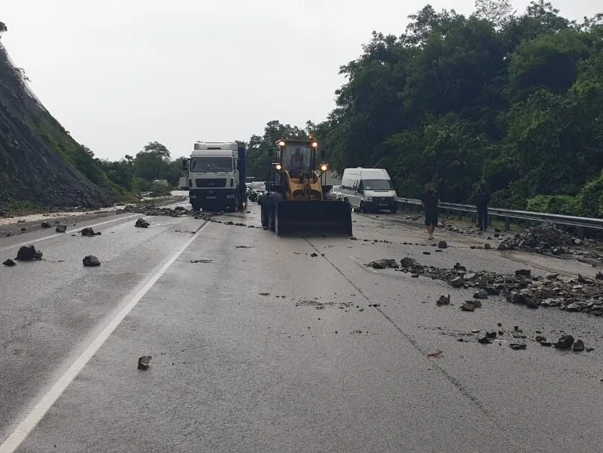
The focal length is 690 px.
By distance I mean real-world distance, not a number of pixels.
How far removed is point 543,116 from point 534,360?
83.1 ft

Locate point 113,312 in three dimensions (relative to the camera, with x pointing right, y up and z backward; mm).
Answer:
(-2462, -1122, -9265)

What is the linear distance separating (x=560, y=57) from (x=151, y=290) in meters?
32.9

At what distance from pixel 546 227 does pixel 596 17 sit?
30.3m

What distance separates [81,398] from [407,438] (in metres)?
2.61

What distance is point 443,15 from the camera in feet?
180

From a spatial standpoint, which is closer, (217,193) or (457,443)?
(457,443)

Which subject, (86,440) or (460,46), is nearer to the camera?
(86,440)

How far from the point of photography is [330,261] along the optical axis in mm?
15603

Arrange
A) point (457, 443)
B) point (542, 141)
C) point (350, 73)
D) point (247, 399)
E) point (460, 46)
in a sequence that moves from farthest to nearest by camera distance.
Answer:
1. point (350, 73)
2. point (460, 46)
3. point (542, 141)
4. point (247, 399)
5. point (457, 443)

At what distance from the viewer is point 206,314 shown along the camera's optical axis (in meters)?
9.20

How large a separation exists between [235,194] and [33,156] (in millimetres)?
14551

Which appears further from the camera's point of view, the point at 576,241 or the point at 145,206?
the point at 145,206

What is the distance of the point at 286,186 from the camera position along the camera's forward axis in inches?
976

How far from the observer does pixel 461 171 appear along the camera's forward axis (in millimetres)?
38462

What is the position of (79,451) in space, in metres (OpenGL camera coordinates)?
(-1.40, -1.42, -4.50)

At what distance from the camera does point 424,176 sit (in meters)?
42.0

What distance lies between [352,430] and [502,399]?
1405 mm

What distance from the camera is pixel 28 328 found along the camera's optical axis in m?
8.28

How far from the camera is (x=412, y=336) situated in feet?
25.7

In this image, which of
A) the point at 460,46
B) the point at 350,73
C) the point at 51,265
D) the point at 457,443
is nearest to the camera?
the point at 457,443

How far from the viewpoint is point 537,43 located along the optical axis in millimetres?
37894

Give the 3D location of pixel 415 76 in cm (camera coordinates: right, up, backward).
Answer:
(783, 1024, -4680)
